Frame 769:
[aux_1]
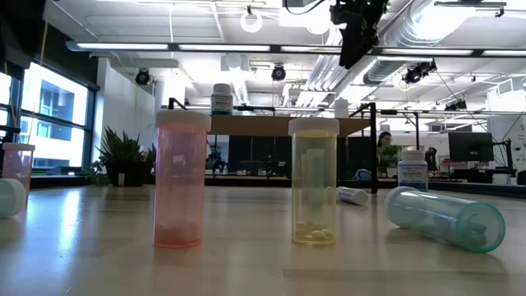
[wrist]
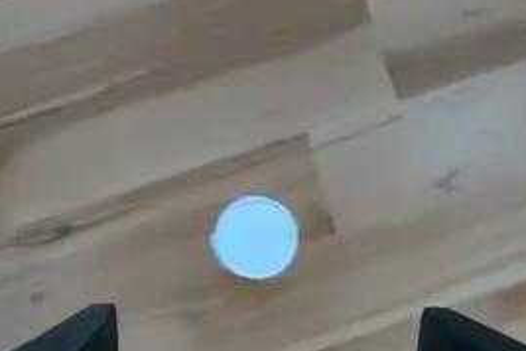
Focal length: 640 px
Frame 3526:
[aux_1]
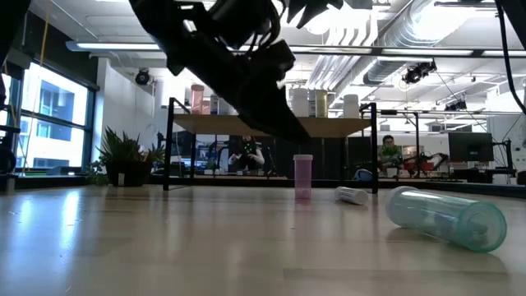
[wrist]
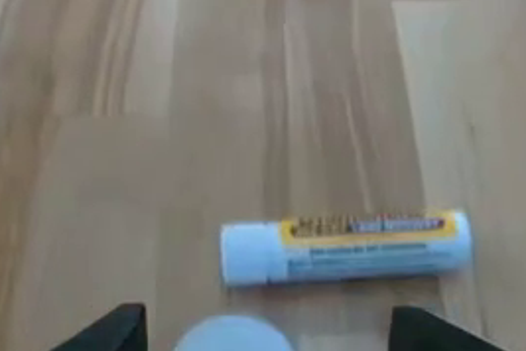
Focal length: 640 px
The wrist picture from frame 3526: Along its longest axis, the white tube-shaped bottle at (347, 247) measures 7 cm.
